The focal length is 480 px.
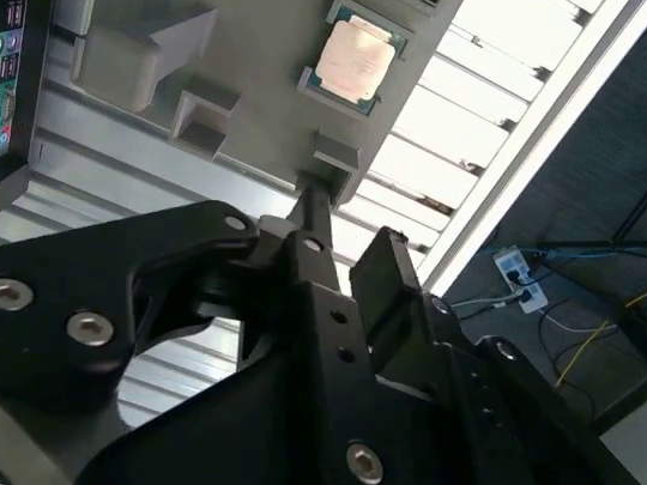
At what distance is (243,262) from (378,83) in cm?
24.6

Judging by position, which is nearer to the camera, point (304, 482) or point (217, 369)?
point (304, 482)

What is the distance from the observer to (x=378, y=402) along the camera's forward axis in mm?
73

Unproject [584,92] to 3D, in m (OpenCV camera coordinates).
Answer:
(0.184, -0.106, 0.338)

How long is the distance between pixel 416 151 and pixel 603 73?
0.14 meters

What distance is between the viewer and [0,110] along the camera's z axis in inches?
12.61

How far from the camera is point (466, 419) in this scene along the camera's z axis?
80mm

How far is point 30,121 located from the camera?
340 mm

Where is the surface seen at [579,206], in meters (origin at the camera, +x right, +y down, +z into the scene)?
(0.684, -0.096, 1.274)

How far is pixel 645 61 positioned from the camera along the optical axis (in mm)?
1096

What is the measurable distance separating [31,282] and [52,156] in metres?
0.36

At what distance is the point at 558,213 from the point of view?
1288 millimetres

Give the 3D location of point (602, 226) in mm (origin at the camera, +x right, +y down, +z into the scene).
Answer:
(763, -42, 1303)

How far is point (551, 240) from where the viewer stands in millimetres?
1329

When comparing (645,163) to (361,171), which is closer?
(361,171)

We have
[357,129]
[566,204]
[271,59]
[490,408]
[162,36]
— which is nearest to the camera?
[490,408]

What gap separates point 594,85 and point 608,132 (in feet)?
3.27

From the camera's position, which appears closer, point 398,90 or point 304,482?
point 304,482

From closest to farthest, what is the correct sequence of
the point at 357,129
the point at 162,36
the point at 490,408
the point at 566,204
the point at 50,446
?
the point at 50,446
the point at 490,408
the point at 162,36
the point at 357,129
the point at 566,204

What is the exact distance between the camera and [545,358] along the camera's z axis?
1.56 metres

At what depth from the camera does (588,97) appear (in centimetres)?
34.0

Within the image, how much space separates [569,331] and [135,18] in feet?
5.08

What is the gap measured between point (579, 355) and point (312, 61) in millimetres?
1563
